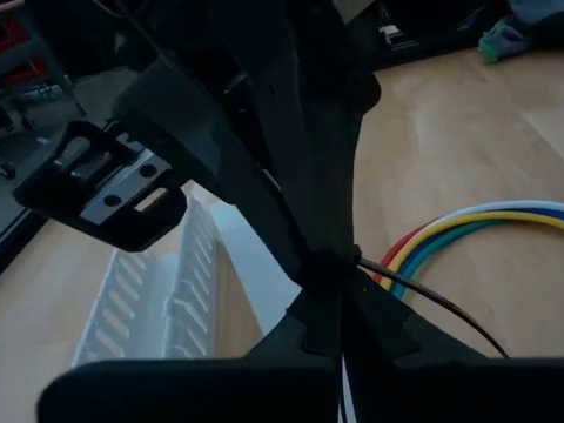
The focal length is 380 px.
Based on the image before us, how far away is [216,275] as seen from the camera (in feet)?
0.88

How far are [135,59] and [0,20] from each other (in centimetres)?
428.2

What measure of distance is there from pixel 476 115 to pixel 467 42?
170mm

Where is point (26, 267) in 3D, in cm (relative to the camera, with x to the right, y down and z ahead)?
(-22.9, 5.0, 35.7)

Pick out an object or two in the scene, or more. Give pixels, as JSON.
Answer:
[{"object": "ziptie", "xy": [441, 301]}]

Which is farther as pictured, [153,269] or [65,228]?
[65,228]

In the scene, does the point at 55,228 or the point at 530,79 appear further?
the point at 55,228

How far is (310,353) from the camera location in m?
0.06

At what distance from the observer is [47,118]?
148.73 inches

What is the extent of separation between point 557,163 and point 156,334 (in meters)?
0.29

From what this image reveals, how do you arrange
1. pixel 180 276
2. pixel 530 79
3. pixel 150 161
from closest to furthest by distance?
pixel 150 161, pixel 180 276, pixel 530 79

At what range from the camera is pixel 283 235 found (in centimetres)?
11.1

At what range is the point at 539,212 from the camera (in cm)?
21.1

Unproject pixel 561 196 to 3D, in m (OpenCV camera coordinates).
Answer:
(0.175, -0.009, 0.225)

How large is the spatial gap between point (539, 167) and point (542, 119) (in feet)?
0.22

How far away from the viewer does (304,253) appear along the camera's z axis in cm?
10.8

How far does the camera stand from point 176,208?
0.18m

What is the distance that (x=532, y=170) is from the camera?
0.822ft
